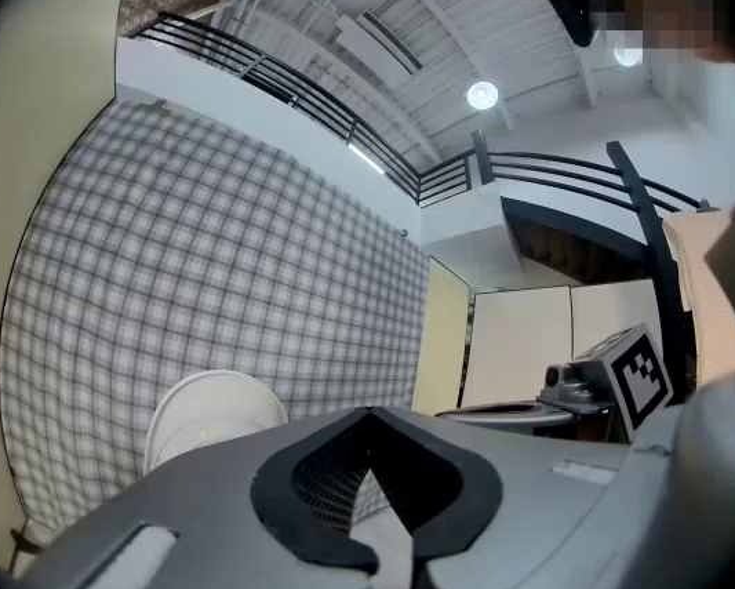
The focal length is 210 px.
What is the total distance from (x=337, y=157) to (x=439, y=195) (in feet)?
5.52

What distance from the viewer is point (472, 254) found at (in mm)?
2393

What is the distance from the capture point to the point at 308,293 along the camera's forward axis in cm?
78.7

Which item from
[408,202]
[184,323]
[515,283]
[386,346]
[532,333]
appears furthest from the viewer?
[515,283]

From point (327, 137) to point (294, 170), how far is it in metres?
1.14

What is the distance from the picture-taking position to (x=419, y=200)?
2713 mm

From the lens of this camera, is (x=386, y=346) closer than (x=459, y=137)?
Yes

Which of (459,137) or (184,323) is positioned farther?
(459,137)

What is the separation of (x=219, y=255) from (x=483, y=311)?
1.99 m

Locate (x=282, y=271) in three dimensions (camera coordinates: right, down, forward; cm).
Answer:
(-31.0, -8.6, 71.9)

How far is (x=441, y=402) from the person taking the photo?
1.46m

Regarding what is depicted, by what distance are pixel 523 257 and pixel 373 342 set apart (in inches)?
108.66

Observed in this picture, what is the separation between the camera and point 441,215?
2.38 m

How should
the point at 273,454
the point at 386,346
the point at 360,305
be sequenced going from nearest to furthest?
the point at 273,454 < the point at 360,305 < the point at 386,346

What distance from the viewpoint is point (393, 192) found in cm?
206.8

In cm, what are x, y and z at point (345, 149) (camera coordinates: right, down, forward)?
(-18.8, -131.1, 166.2)

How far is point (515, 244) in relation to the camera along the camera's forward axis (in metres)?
2.18

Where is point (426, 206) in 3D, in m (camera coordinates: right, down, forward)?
(0.784, -1.162, 2.590)

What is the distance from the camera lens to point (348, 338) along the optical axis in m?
0.91

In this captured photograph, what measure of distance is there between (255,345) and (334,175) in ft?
4.87

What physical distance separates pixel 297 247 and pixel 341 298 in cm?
28.4

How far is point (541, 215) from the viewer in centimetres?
166.5

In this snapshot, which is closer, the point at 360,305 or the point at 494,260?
the point at 360,305
